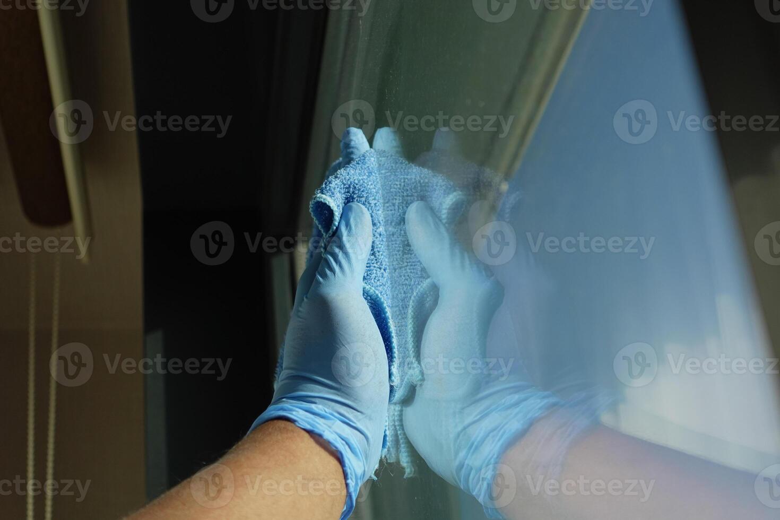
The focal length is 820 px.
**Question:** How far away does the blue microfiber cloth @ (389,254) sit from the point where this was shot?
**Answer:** 49.4 cm

